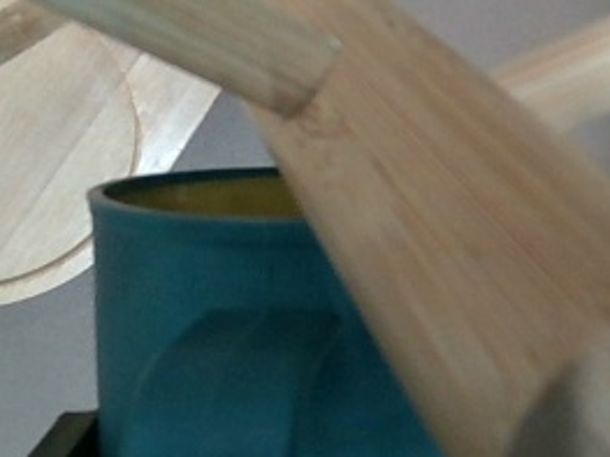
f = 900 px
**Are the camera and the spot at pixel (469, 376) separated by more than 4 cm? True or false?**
true

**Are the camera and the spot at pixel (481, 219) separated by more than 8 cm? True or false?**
false

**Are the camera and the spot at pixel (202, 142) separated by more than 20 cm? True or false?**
true

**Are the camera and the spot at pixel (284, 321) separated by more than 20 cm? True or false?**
false

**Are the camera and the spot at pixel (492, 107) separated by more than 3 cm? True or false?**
true

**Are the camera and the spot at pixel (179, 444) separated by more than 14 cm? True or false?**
false

